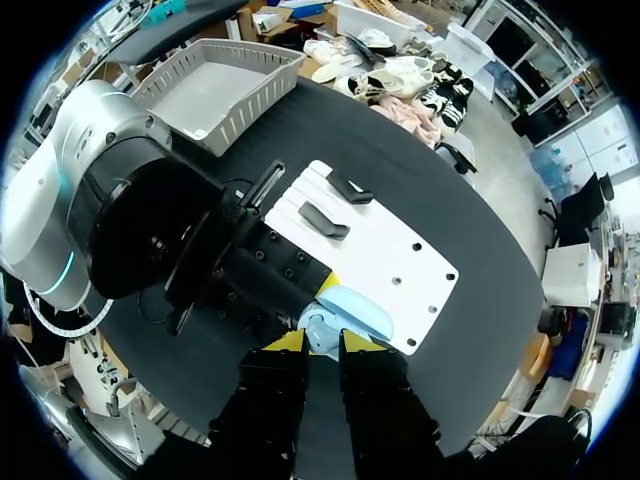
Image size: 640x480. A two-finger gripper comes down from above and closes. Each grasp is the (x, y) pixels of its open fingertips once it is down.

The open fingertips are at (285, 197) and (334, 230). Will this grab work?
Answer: No

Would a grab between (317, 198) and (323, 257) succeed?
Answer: No

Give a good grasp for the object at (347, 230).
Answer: [[312, 237], [330, 212]]

